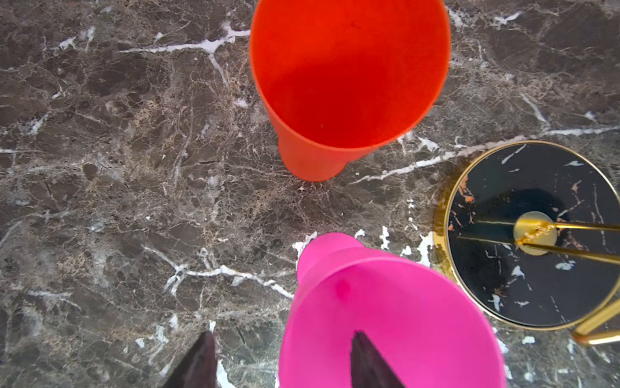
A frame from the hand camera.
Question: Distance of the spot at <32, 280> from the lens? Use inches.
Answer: 10.1 in.

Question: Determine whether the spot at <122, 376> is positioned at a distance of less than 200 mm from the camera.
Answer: No.

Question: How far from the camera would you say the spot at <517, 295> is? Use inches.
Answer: 10.3 in.

